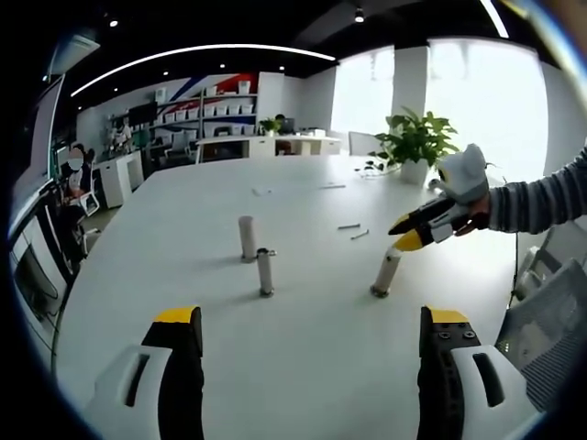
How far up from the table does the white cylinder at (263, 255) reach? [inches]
2.5
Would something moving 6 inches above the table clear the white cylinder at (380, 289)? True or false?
True
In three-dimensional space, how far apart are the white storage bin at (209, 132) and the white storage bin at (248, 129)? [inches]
39.5
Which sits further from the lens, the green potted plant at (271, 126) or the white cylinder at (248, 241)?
green potted plant
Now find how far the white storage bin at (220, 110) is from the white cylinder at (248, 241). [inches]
196.7
